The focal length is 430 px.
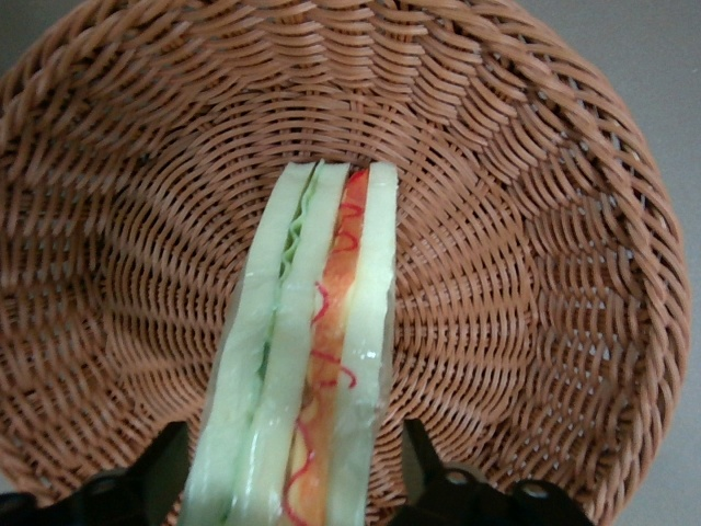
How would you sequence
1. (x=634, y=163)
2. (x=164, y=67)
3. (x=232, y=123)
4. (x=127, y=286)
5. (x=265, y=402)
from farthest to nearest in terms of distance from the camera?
(x=127, y=286) → (x=232, y=123) → (x=164, y=67) → (x=634, y=163) → (x=265, y=402)

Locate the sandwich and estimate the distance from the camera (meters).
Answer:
(318, 362), 0.129 meters

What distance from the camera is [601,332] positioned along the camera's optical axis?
177 mm

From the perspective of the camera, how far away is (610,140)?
148 mm

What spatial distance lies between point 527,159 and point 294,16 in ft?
0.351

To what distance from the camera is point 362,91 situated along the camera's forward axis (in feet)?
0.601

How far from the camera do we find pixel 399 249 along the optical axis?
0.201 m

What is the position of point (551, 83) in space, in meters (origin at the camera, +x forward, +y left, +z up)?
(0.146, -0.068, 0.064)

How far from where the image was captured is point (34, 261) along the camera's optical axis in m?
0.188

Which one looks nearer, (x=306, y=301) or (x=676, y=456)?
(x=306, y=301)

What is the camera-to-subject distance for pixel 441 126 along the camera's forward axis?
7.27 inches

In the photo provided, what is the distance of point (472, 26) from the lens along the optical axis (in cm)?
14.6

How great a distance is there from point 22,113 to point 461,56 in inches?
6.44

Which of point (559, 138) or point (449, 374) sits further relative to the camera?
point (449, 374)

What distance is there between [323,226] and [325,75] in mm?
72

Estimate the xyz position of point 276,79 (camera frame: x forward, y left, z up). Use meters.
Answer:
(0.183, 0.033, 0.082)

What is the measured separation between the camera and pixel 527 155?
0.563 feet

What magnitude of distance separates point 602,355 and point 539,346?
30mm
